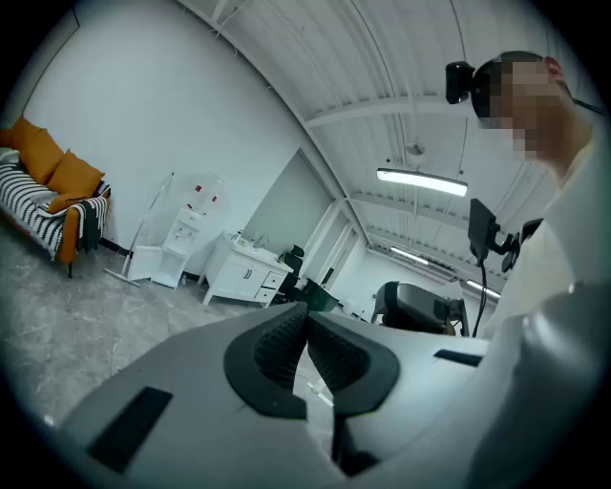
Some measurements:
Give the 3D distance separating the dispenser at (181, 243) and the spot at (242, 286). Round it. 0.9 meters.
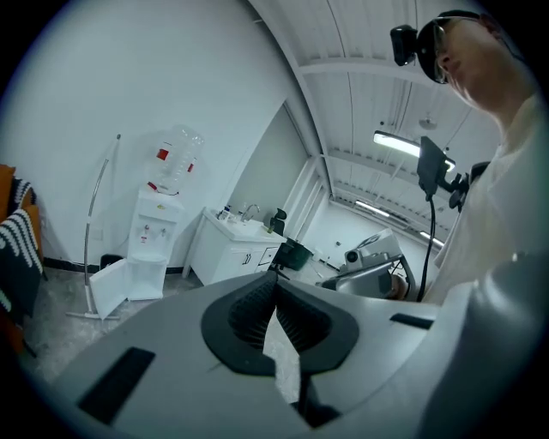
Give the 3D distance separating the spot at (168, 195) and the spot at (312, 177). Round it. 3.3 meters.
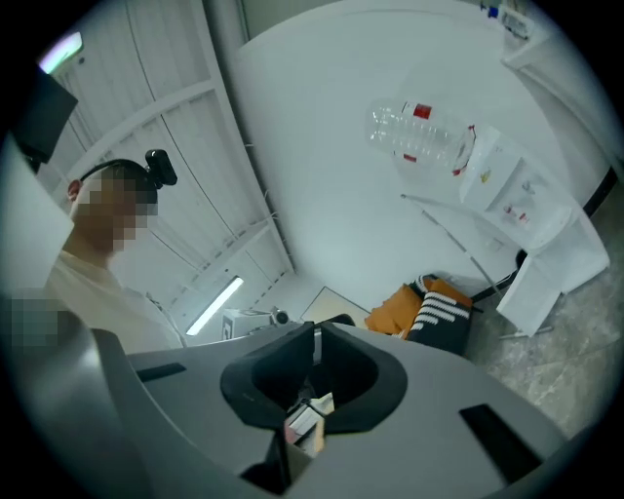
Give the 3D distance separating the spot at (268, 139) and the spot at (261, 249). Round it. 1.9 meters.
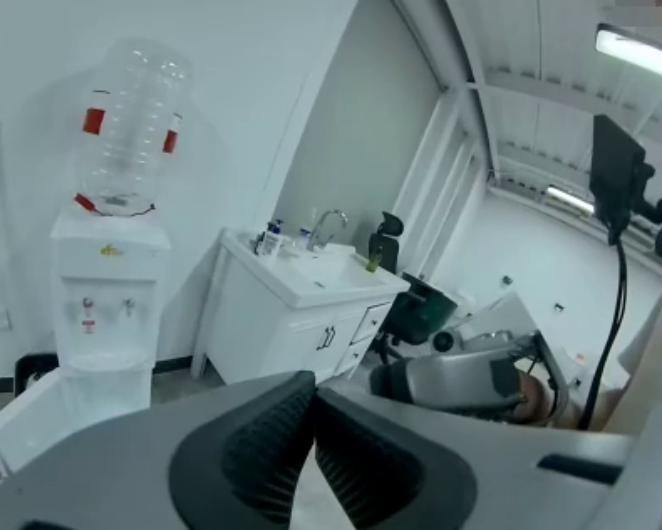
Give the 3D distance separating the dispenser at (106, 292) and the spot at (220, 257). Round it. 0.5 meters.
